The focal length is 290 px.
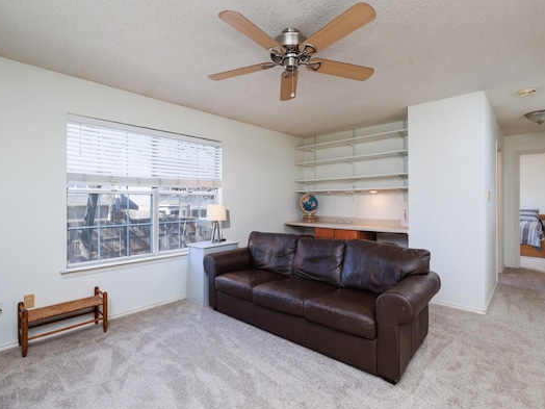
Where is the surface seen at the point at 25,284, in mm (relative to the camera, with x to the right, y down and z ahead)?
(-2188, 708, 2570)

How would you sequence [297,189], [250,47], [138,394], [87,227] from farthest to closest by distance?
1. [297,189]
2. [87,227]
3. [250,47]
4. [138,394]

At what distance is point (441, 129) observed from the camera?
3.48 m

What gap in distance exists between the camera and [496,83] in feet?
9.81

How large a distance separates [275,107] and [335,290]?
2.39 m

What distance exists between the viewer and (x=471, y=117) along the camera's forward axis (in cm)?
328

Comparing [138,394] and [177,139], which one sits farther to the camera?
[177,139]

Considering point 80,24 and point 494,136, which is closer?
point 80,24

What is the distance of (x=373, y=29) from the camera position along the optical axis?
207cm

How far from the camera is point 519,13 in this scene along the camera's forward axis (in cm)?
188

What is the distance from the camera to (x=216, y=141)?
4.11 metres

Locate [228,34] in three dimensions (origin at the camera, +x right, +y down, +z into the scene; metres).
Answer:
(-0.32, -1.24, 2.13)

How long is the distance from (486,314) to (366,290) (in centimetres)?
163

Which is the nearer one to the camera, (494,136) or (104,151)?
(104,151)

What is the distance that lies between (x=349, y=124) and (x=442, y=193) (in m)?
1.79

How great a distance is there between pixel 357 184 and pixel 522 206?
5745 millimetres

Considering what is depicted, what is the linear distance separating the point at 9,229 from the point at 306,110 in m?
3.40

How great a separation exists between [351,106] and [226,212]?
2172 mm

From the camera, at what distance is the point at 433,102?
3516mm

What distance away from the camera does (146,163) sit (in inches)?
134

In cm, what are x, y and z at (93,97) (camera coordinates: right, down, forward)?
(-183, -109, 297)

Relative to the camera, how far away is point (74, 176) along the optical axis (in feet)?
9.37

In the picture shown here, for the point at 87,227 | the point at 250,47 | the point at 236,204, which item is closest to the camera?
the point at 250,47
